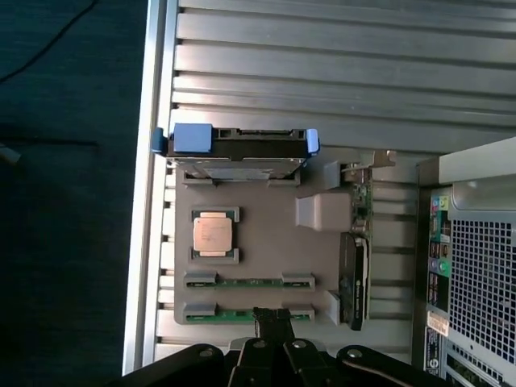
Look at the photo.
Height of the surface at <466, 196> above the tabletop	7.3 cm
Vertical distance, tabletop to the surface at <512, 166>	15.0 cm
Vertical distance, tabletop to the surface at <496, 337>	11.8 cm
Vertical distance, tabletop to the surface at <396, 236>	0.0 cm
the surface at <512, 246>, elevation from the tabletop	13.3 cm
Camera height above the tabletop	38.2 cm
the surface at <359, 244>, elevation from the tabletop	8.0 cm
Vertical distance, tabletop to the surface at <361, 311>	8.0 cm
